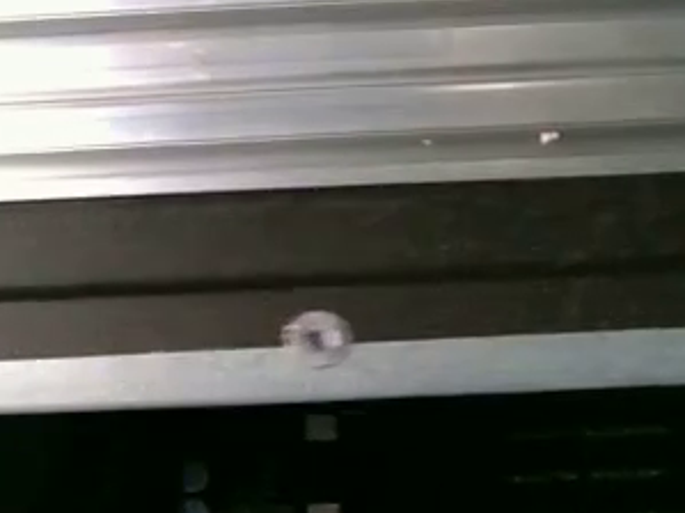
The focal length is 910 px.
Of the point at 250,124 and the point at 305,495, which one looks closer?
the point at 305,495

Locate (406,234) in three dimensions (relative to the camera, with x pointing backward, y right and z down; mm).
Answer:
(-79, 6, -2)

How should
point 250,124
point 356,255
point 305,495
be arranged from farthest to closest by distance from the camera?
1. point 250,124
2. point 305,495
3. point 356,255

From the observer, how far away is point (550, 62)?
0.858ft

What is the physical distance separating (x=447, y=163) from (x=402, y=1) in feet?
0.162

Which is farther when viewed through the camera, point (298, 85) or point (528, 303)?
point (298, 85)

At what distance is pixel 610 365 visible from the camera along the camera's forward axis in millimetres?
79

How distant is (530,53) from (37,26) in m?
0.142

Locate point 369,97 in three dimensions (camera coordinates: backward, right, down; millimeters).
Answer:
(-260, 8, -45)

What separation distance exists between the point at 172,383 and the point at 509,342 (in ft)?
0.096

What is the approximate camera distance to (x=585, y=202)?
7.9 cm

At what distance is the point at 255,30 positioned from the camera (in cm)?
26.2

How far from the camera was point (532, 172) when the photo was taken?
0.850 feet

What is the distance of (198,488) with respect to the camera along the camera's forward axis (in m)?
0.214

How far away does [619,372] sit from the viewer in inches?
3.09

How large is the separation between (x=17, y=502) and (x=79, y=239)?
10.7 centimetres

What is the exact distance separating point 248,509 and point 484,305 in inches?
6.14

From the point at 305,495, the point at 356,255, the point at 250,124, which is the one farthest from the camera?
the point at 250,124

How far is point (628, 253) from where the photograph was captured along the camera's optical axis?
0.258 feet

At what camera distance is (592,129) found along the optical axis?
0.260m

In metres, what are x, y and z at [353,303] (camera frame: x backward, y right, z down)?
(-0.079, 0.001, 0.004)

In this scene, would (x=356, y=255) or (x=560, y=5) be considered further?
(x=560, y=5)

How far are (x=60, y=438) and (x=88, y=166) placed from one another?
0.292 ft
